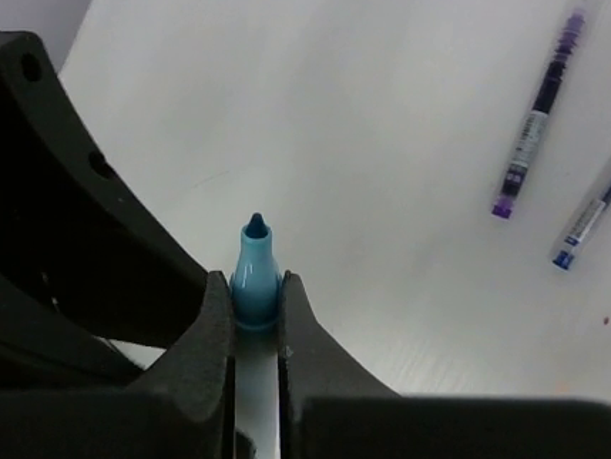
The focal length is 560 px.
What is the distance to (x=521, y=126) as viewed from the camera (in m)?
0.31

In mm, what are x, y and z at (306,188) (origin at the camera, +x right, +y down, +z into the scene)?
(0, -28, 378)

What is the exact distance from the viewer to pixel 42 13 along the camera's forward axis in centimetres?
57.8

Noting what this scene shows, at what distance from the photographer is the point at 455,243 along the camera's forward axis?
31.8 centimetres

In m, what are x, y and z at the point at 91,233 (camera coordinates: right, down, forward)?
(-0.062, 0.001, 0.157)

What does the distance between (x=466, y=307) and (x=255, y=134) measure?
0.19m

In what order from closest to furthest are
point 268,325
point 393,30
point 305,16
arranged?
point 268,325
point 393,30
point 305,16

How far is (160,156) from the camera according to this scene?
0.46m

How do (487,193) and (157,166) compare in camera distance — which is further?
(157,166)

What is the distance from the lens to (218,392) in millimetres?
76

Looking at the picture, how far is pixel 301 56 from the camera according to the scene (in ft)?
1.30

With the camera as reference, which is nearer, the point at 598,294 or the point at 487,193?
the point at 598,294

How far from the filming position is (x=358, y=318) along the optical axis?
0.34 m

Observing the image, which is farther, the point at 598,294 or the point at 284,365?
the point at 598,294

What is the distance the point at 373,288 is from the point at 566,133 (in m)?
0.14

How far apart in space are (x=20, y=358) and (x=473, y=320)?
243 mm

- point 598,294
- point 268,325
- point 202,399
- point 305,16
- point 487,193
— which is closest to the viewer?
point 202,399

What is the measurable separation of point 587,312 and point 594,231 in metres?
0.04

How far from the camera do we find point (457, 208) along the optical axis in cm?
32.0

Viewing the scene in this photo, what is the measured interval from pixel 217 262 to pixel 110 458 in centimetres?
38.0

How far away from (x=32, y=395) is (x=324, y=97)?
1.192ft

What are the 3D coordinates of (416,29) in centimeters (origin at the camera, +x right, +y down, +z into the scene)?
(7.0, -12.6, 35.2)

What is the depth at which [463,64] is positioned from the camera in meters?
0.33
